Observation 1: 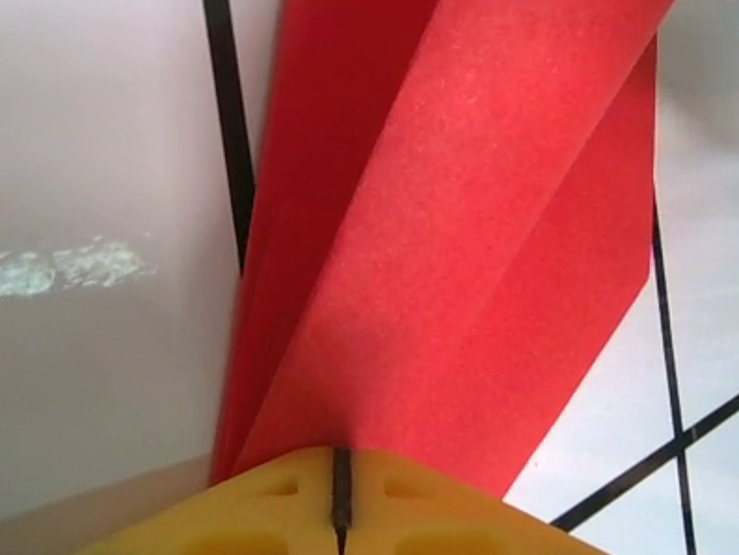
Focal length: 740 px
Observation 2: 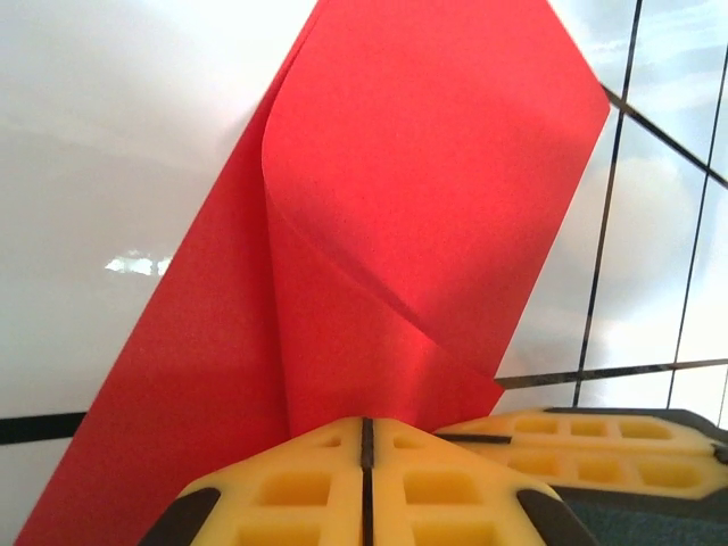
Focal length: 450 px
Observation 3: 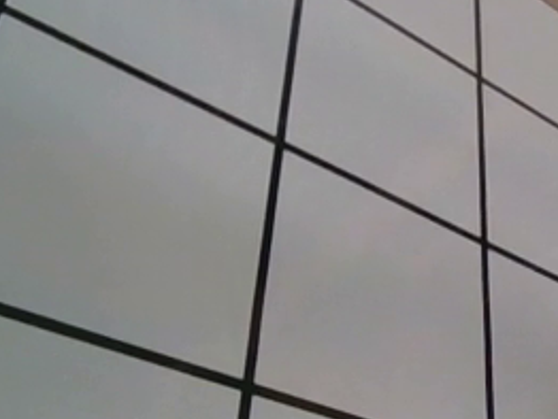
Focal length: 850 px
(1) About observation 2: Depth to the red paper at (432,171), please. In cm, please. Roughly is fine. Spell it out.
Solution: Eleven centimetres
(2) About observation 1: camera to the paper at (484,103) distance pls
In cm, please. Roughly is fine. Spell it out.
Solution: Nine centimetres
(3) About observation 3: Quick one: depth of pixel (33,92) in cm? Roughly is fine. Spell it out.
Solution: Twenty-eight centimetres
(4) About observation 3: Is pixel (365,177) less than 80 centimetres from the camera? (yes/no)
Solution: Yes
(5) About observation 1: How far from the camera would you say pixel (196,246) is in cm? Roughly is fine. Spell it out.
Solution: Nine centimetres
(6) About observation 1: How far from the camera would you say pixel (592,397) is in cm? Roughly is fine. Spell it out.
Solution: Fourteen centimetres
